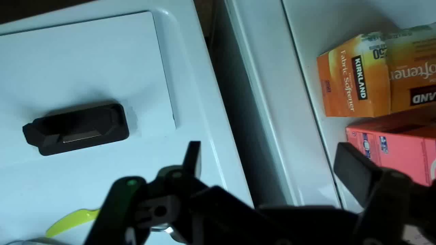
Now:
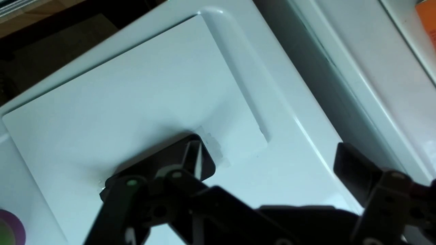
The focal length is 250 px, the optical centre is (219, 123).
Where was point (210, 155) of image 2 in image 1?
[127, 124]
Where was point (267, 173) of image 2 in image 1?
[169, 152]
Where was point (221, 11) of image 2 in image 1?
[168, 13]
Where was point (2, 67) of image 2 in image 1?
out of view
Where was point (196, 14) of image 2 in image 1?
[147, 10]
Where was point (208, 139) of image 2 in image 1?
[130, 111]
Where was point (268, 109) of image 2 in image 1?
[184, 102]
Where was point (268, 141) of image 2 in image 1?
[177, 126]
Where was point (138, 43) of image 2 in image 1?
[94, 18]
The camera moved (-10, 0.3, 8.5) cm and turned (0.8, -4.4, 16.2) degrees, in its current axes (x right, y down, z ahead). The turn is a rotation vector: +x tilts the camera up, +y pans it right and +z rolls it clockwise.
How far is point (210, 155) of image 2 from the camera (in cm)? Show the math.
Match in image 1: (127, 124)
Lens distortion: small
Corrected for the turn = (127, 124) rotated by (-0.8, 4.4, -16.2) degrees = (152, 150)
Disparity in x = 152 - 210 = -58 px
Pixels from centre = 152 - 219 = -67 px
Depth = (focal length * move right - pixels from centre * move ahead) / disparity = (250 * (-10) - (-67) * 8.5) / (-58) = (-2500 - (-569.5)) / (-58) = -1930.5 / (-58) = 33.3 cm
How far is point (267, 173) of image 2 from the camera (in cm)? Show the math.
Match in image 1: (169, 152)
Lens distortion: small
Corrected for the turn = (169, 152) rotated by (-0.8, 4.4, -16.2) degrees = (199, 165)
Disparity in x = 199 - 267 = -68 px
Pixels from centre = 199 - 219 = -20 px
Depth = (focal length * move right - pixels from centre * move ahead) / disparity = (250 * (-10) - (-20) * 8.5) / (-68) = (-2500 - (-170)) / (-68) = -2330 / (-68) = 34.3 cm
